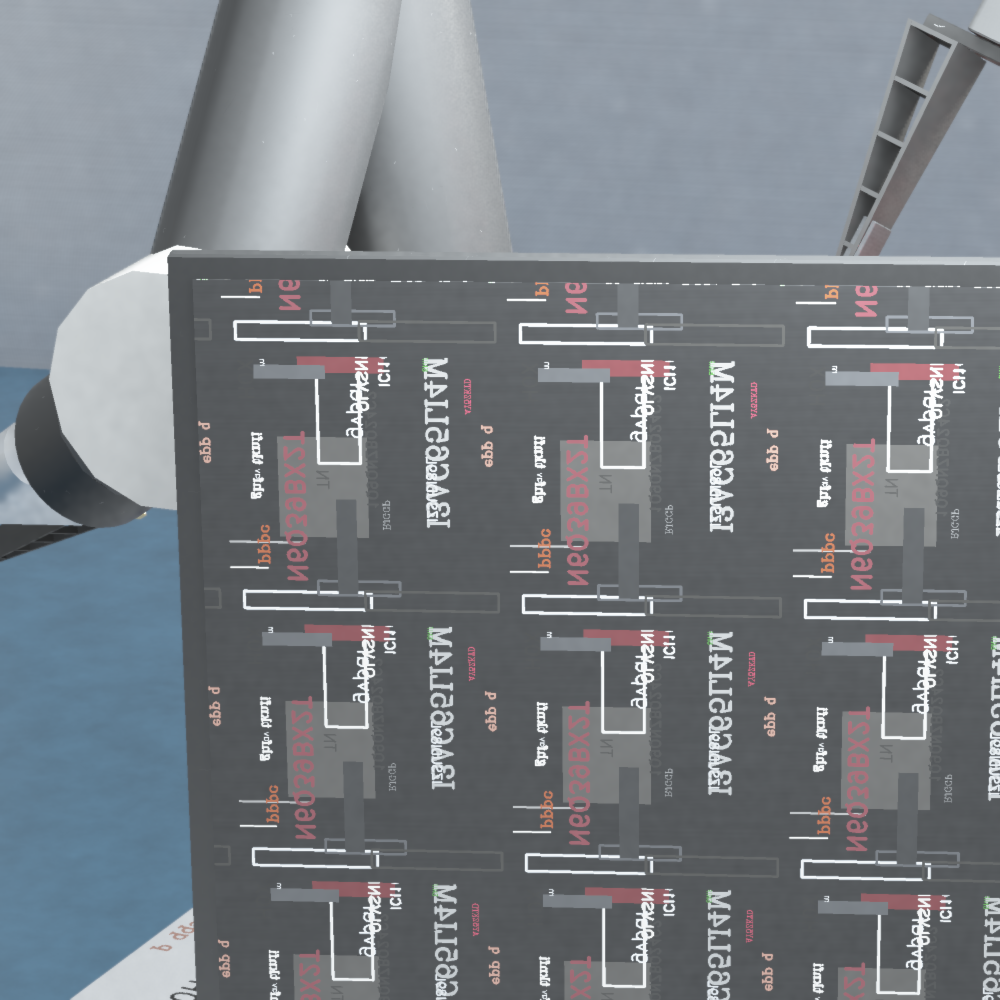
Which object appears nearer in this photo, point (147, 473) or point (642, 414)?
point (642, 414)

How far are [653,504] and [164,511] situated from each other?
3393 mm

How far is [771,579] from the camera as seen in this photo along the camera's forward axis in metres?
1.458

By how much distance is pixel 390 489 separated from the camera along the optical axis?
1459mm

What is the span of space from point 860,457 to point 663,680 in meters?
0.112

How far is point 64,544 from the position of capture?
4704 mm

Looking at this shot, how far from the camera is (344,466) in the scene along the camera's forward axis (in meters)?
1.458

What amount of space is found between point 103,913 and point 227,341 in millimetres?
2321

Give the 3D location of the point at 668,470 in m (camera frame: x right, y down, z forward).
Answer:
(0.061, -0.011, 1.448)

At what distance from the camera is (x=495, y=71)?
5111 millimetres

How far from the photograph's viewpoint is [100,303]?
1520 millimetres

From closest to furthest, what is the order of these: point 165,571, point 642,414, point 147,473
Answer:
point 642,414 → point 147,473 → point 165,571

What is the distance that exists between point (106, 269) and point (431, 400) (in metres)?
3.919

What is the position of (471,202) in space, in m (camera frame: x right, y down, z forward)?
(-0.011, -0.119, 1.604)

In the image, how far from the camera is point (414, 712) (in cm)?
148.6

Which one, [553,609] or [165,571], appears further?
[165,571]

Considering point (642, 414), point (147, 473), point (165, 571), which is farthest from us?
point (165, 571)

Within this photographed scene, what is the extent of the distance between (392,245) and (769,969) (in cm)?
32.7

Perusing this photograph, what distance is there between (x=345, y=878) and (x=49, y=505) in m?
0.224

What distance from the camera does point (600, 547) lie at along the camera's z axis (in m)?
1.460

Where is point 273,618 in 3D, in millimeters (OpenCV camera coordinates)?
(-84, 44, 1479)

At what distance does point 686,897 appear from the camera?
150.1 cm
